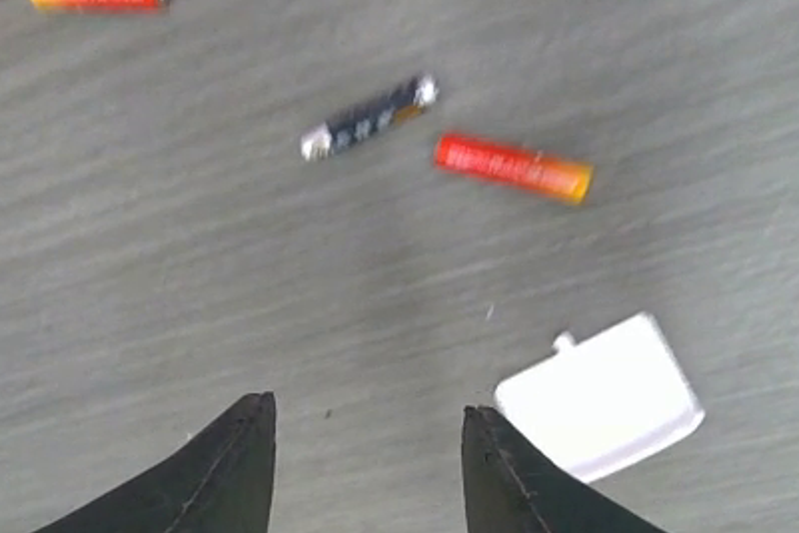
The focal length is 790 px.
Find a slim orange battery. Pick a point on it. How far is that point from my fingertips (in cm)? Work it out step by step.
Where the fingertips would meet: pixel (365, 423), depth: about 14.9 cm
Slim orange battery: pixel (544, 174), depth: about 21.2 cm
Ahead = object depth - fingertip depth = 21.2 - 14.9 = 6.3 cm
Right of the fingertips: about 4.7 cm
Down from the fingertips: about -6.0 cm
Total distance = sqrt(ahead^2 + right^2 + down^2) = sqrt(6.3^2 + 4.7^2 + (-6.0)^2) = 9.9 cm
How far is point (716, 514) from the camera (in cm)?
22.3
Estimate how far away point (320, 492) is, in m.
0.249
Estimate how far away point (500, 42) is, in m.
0.219
